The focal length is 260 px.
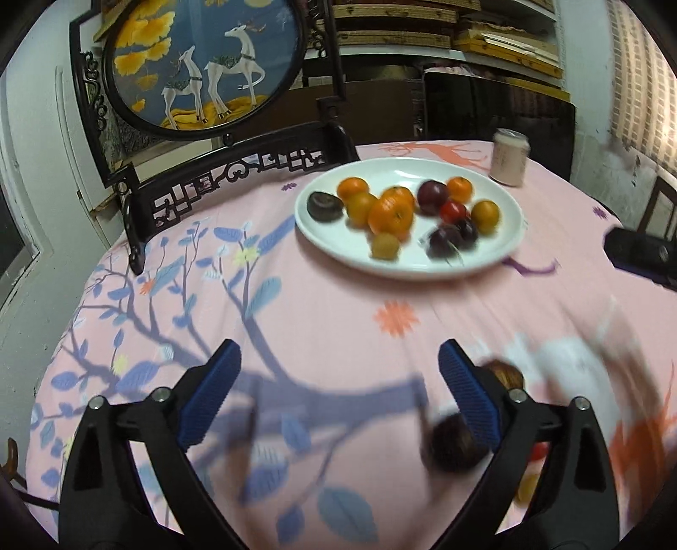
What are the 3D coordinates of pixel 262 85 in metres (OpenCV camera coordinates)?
(-0.113, -0.274, 0.306)

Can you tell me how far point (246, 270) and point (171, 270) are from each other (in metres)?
0.113

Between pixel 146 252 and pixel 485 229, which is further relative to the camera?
pixel 146 252

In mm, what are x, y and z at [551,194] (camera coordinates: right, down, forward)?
(370, -128, 326)

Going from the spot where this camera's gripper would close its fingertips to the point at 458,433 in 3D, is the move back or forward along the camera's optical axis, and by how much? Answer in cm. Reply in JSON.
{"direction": "back", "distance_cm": 2.5}

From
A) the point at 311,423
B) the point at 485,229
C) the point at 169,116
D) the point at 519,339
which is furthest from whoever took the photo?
the point at 169,116

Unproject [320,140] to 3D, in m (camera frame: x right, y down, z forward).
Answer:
(-0.031, -0.216, 0.402)

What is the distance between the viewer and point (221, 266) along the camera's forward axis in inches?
10.25

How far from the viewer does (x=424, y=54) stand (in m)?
0.815

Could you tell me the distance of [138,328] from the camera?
206 millimetres

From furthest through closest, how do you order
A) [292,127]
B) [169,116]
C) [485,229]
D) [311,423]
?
[292,127]
[169,116]
[485,229]
[311,423]

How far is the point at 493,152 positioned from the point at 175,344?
1.682ft

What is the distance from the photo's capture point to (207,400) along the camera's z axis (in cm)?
7.8

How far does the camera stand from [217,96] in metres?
0.280

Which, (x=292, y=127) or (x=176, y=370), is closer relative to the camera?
(x=176, y=370)

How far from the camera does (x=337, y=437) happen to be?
130 millimetres

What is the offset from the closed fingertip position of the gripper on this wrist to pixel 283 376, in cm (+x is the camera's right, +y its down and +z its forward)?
(-3.7, 3.9, 3.3)

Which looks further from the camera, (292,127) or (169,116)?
(292,127)

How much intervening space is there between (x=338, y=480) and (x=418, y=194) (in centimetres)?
27.7

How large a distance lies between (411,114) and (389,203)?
995 millimetres

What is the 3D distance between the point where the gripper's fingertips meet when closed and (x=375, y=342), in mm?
59

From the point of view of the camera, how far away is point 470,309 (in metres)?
0.189

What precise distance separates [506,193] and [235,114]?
0.385 meters

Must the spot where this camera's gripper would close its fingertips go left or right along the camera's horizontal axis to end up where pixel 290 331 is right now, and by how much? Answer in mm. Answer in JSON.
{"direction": "left", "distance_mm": 37}

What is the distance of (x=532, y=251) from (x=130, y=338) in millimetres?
440

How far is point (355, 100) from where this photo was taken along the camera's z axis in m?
0.927

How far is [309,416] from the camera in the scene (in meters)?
0.141
